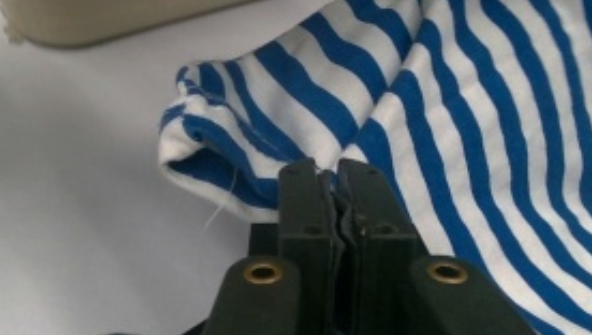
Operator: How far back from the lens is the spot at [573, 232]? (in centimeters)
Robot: 17.0
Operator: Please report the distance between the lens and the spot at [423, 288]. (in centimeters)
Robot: 6.7
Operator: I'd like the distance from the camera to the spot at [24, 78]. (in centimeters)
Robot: 20.2
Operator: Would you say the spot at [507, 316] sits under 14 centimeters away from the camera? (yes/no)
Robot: yes
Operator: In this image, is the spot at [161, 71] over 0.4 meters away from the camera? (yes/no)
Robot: no
